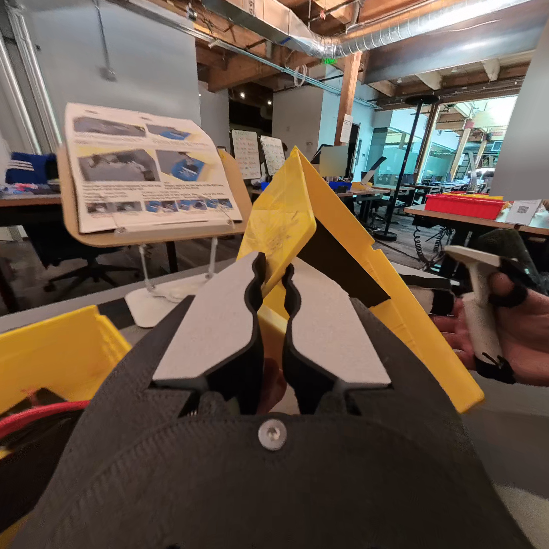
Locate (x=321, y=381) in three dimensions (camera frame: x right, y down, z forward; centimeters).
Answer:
(1.3, 3.0, 6.5)

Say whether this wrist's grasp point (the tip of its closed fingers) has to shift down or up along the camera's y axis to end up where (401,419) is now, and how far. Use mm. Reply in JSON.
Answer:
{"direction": "down", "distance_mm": 45}

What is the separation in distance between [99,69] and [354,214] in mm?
4476

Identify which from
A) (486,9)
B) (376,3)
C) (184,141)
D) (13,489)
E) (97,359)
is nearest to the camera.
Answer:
(13,489)

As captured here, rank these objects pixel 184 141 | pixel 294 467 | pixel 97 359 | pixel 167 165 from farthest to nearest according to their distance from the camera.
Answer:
pixel 184 141, pixel 167 165, pixel 97 359, pixel 294 467

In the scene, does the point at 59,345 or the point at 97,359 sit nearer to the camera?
the point at 59,345

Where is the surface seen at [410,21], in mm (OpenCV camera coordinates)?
(1714, -3188, 2897)

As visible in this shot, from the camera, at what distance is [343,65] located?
4.91 m

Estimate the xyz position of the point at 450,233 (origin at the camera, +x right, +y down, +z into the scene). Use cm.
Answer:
(246.9, -57.6, 323.1)

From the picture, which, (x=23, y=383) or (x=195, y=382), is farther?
(x=23, y=383)

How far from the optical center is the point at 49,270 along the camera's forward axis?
217.5 cm

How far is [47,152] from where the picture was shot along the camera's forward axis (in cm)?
310.2

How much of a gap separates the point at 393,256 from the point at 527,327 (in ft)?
10.33

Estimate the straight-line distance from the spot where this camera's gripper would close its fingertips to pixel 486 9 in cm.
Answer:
430.7

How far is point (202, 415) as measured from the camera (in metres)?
0.06

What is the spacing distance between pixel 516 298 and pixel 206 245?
309.6 centimetres

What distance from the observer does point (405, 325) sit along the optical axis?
0.883ft

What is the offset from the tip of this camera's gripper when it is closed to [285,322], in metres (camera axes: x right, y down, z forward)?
(0.007, 0.042, 0.007)

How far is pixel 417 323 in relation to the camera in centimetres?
26.0

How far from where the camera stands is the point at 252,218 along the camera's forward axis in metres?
0.21

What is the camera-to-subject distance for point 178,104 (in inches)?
157.70

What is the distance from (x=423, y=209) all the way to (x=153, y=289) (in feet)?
6.08

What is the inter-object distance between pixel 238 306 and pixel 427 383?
0.06m

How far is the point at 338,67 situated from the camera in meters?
4.97

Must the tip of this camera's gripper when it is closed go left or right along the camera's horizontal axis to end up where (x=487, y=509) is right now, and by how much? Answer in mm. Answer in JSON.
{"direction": "right", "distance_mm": 39}

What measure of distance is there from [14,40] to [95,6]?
1.10 m

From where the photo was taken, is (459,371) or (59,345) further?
(59,345)
